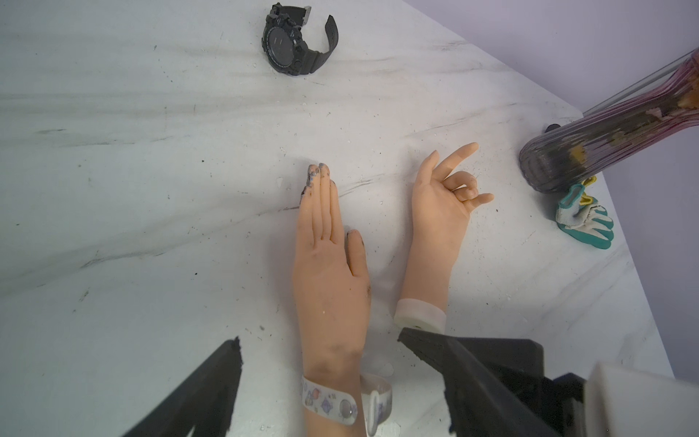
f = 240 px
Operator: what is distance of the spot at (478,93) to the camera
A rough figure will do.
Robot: Depth: 48 centimeters.
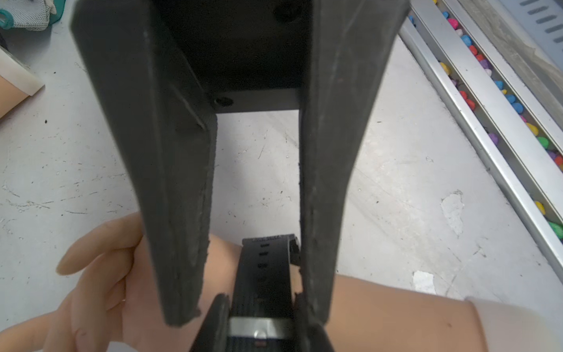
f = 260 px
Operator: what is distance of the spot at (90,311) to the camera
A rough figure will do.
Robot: Depth: 11 centimeters.
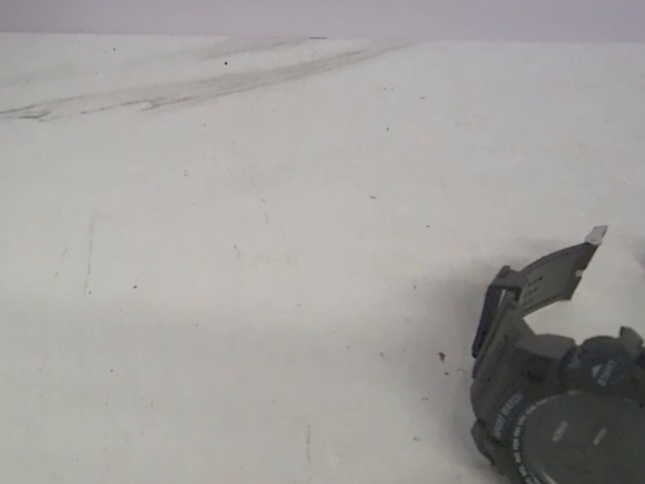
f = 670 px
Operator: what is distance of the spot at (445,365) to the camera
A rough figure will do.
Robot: Depth: 24 centimeters.
